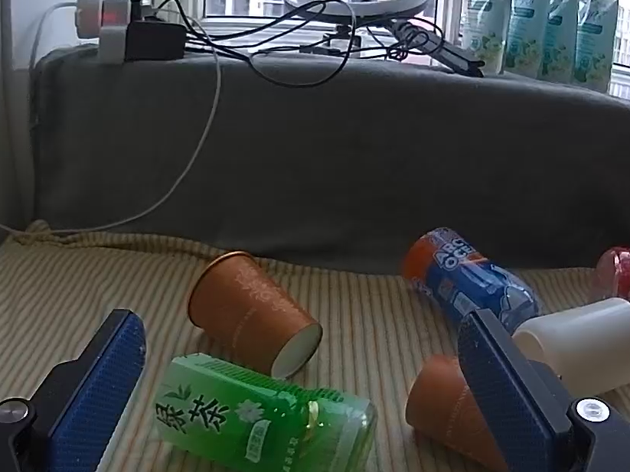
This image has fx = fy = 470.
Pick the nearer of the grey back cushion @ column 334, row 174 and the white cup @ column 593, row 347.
the white cup
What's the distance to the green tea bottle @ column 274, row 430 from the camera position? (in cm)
roughly 21 cm
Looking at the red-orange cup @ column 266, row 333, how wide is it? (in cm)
roughly 6 cm
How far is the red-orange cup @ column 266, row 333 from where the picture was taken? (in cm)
roughly 30 cm
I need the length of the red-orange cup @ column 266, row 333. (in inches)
roughly 4 in
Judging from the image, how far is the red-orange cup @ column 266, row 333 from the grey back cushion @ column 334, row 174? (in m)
roughly 0.22 m
